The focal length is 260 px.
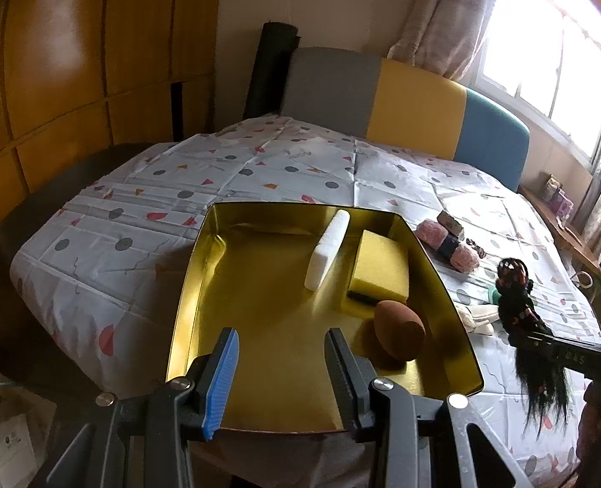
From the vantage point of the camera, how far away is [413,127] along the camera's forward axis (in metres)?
0.920

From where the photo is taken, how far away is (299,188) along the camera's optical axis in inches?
19.55

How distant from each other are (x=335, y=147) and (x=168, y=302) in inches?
24.01

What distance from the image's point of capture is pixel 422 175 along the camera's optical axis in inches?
27.82

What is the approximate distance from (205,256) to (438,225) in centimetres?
37.3

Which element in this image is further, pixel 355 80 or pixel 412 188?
pixel 355 80

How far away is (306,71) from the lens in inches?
37.05

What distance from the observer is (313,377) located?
0.226m

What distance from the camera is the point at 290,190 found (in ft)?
1.605

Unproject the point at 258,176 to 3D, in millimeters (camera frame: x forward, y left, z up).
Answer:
(521, 85, 141)

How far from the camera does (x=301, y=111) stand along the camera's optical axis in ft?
3.322

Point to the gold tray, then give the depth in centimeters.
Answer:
(448, 308), 25.2 centimeters

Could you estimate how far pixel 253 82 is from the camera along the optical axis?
1.068 meters

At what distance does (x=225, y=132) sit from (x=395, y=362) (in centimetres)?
84.1

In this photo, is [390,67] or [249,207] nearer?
[249,207]

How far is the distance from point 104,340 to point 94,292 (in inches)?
3.13

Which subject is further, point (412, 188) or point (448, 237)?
point (412, 188)

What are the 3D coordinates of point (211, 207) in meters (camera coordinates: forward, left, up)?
(0.330, 0.117, 0.050)
